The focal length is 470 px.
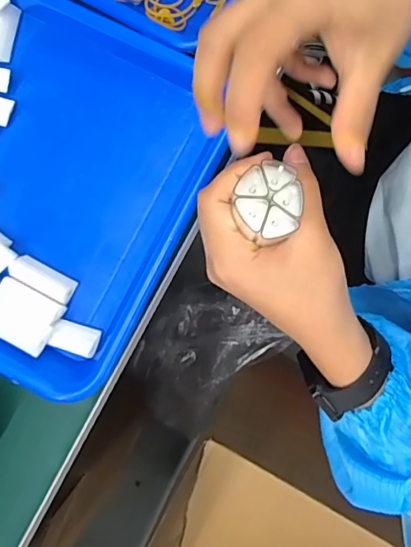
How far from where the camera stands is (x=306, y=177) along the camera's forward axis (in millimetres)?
272

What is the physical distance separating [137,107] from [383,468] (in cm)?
30.4

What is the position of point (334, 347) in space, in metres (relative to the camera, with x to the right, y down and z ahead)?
(0.078, 0.040, 0.283)

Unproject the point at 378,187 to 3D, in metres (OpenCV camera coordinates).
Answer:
(0.174, -0.087, 0.441)

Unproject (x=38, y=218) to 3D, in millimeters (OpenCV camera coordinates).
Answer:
(-122, -48, 384)

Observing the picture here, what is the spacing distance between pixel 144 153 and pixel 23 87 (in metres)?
0.112

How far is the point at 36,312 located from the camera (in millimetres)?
368

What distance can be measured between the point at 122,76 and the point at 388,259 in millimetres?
287

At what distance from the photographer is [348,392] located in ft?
0.974

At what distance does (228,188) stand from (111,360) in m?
0.160

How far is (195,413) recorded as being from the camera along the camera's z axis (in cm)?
94.6

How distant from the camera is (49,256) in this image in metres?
0.380

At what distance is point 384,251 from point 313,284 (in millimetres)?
204

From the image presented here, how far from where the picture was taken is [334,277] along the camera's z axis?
0.269 m

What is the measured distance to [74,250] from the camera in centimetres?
37.8

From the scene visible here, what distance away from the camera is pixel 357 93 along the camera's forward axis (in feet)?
0.656

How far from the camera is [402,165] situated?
0.394m
